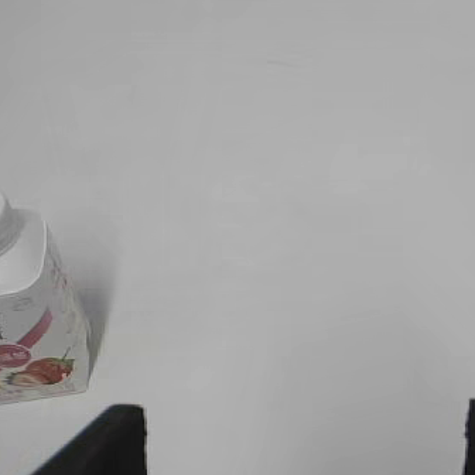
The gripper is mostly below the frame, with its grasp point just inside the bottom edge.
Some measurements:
L/R offset from the gripper to the bottle at x=6, y=313 - Left: 13.5 centimetres.
forward gap from the gripper tips along the gripper's pointing direction to the bottle at x=6, y=313 - 19.3 centimetres.
